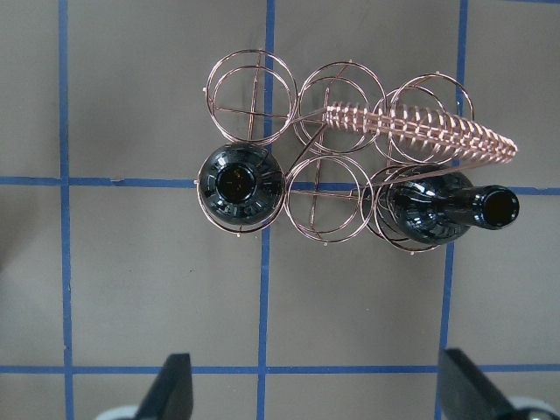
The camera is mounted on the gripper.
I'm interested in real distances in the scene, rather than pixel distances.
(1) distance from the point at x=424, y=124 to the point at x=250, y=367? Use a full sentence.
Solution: The distance separating the point at x=424, y=124 and the point at x=250, y=367 is roughly 0.438 m.
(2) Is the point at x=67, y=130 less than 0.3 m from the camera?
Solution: No
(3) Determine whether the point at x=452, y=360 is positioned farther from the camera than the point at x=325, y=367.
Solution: No
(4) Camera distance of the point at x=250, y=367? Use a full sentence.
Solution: The point at x=250, y=367 is at a depth of 0.526 m.
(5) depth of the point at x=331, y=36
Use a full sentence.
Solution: The range from the camera to the point at x=331, y=36 is 0.492 m.
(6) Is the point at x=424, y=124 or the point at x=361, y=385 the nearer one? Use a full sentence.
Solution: Between the point at x=424, y=124 and the point at x=361, y=385, the one closer to the camera is the point at x=424, y=124.
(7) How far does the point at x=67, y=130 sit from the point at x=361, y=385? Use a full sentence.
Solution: A straight line from the point at x=361, y=385 to the point at x=67, y=130 would be 0.492 m long.
